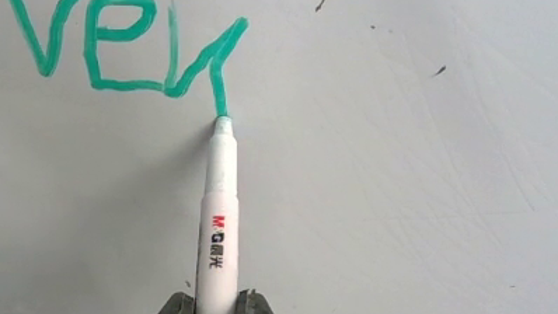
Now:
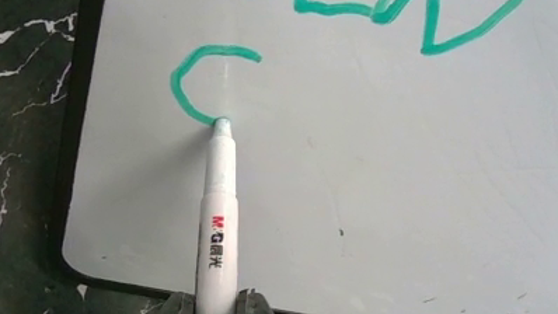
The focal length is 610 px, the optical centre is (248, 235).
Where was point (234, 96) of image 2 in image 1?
[56, 161]
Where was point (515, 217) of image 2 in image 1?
[346, 267]
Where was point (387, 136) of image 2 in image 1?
hidden
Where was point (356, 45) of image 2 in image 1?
[156, 115]
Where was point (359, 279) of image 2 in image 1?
out of view
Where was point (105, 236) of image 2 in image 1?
out of view
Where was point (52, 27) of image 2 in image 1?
out of view
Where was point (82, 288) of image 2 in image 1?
out of view
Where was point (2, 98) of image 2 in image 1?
out of view
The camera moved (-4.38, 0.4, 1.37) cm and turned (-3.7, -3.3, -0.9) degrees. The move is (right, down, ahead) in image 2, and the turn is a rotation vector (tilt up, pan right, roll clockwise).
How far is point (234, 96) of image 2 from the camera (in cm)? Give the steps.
Match in image 1: (56, 161)
Lens distortion: small
Corrected for the turn = (56, 161) rotated by (3.7, 3.3, 0.9) degrees = (94, 119)
Parallax in x = 94 - 234 = -140 px
Pixels from centre = 94 - 248 = -154 px
Depth = (focal length · move right - pixels from centre · move ahead) / parallax = (610 · (-4.38) - (-154) · 1.37) / (-140) = (-2671.8 - (-210.98)) / (-140) = -2460.82 / (-140) = 17.6 cm
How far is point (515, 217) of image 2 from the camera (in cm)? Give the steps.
Match in image 1: (346, 267)
Lens distortion: small
Corrected for the turn = (346, 267) rotated by (3.7, 3.3, 0.9) degrees = (382, 230)
Parallax in x = 382 - 515 = -133 px
Pixels from centre = 382 - 248 = 134 px
Depth = (focal length · move right - pixels from centre · move ahead) / parallax = (610 · (-4.38) - 134 · 1.37) / (-133) = (-2671.8 - 183.58) / (-133) = -2855.38 / (-133) = 21.5 cm
